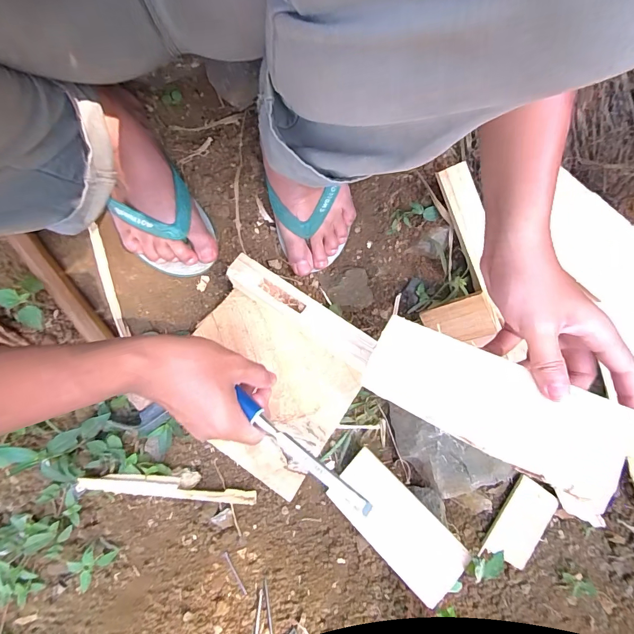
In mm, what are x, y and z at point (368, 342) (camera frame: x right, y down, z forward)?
(56, 28, 412)

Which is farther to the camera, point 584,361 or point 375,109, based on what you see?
point 584,361

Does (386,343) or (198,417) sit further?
(386,343)

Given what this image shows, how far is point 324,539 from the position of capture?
44.0 cm

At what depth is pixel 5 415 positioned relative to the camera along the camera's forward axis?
0.21m

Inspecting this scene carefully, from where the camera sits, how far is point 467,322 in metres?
0.45

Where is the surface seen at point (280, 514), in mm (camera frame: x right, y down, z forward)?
(-42, 230, 442)

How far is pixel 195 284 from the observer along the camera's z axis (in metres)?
0.50

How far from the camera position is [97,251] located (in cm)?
46.6

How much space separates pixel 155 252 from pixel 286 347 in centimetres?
19.9

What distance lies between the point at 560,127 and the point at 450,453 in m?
0.33

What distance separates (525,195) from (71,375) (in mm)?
343

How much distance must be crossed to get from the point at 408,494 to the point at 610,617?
0.33 m

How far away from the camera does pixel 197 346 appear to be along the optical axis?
12.22 inches

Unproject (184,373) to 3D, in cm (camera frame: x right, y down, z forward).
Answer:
(-10.3, 4.4, 29.6)

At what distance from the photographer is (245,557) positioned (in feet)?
1.43

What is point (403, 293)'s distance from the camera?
505 mm

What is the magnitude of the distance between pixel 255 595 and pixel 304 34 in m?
0.51

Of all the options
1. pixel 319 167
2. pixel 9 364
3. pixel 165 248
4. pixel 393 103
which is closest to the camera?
pixel 393 103

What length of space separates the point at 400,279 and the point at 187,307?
283mm

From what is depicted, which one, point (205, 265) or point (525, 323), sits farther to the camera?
point (205, 265)

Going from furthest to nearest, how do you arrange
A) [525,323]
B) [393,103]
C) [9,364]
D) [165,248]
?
[165,248]
[525,323]
[9,364]
[393,103]

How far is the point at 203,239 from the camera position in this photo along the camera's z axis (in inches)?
18.42
